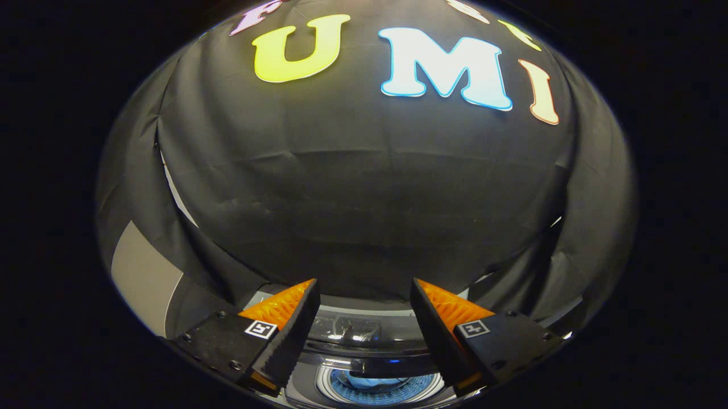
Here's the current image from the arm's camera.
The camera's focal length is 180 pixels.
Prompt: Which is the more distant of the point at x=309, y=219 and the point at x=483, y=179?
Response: It would be the point at x=309, y=219.

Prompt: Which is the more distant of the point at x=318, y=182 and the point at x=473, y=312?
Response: It would be the point at x=318, y=182.

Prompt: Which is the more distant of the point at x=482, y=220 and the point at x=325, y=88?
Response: It would be the point at x=482, y=220.

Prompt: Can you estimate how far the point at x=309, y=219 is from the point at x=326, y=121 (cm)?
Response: It comes to 41.5 centimeters.

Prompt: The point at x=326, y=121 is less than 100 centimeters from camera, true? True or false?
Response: True

